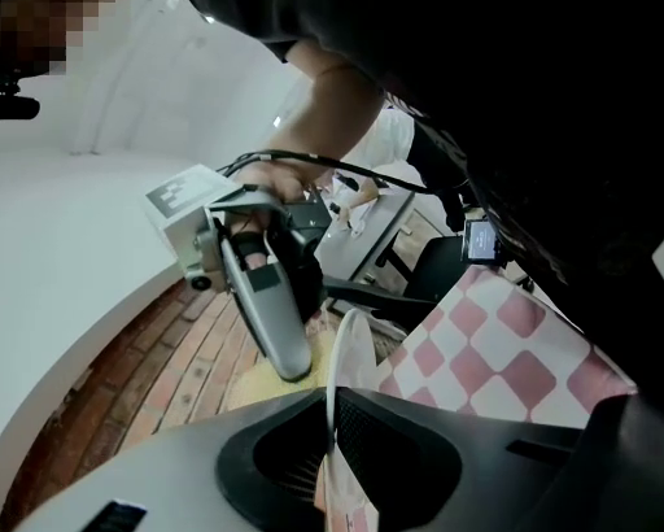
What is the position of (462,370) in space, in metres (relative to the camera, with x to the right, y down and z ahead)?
(0.254, 0.195, 0.306)

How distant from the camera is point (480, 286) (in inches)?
14.42

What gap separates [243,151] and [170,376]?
282.9 cm

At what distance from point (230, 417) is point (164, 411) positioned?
1.521 feet

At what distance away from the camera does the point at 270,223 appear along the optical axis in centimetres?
15.5

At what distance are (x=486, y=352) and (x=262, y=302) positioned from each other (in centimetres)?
39.2

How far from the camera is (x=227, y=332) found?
1.924 feet

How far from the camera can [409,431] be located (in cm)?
5.4

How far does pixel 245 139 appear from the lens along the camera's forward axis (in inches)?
90.57

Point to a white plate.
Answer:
(346, 352)

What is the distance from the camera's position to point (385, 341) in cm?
98.8

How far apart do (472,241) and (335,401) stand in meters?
0.43

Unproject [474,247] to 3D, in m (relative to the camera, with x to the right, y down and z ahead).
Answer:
(0.304, -0.047, 0.372)

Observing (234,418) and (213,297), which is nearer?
(234,418)

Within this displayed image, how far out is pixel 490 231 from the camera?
1.158 ft

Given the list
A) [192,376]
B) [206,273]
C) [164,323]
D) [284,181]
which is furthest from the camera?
[164,323]

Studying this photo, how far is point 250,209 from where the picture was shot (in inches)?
5.24

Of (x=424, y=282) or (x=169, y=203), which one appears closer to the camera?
(x=169, y=203)
